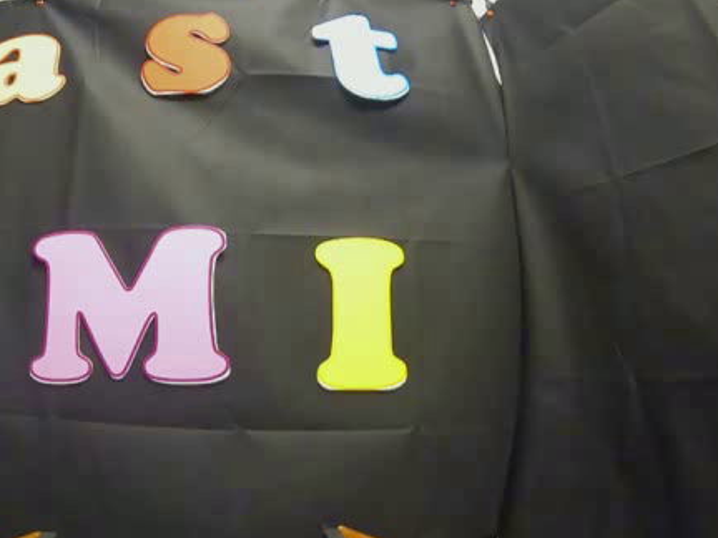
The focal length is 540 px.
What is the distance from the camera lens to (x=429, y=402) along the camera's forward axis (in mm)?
974

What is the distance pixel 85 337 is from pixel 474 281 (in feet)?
2.432

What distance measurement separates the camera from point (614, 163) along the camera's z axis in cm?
90.0

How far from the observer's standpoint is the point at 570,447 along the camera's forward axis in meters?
0.928

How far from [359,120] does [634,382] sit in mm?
776

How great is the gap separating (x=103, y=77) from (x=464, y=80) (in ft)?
2.588

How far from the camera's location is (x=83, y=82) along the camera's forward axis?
3.090 feet

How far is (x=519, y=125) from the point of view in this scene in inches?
43.81

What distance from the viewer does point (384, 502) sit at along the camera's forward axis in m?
0.918

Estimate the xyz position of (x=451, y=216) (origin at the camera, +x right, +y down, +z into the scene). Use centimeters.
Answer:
(18.9, -11.9, 105.9)

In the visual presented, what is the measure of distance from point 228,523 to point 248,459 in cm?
14.9

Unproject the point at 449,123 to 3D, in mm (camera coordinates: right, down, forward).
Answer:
(211, -353, 1109)

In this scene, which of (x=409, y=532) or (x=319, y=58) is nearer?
(x=409, y=532)

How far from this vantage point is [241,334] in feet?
2.983

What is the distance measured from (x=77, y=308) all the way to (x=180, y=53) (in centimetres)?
64.7

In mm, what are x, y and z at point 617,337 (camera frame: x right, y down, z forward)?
(489, 130, 896)

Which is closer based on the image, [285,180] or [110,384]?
[110,384]

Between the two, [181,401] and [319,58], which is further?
[319,58]

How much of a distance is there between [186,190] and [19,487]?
0.718 meters

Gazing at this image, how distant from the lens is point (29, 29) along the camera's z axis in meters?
0.941

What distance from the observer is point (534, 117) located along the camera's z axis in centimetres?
107.5
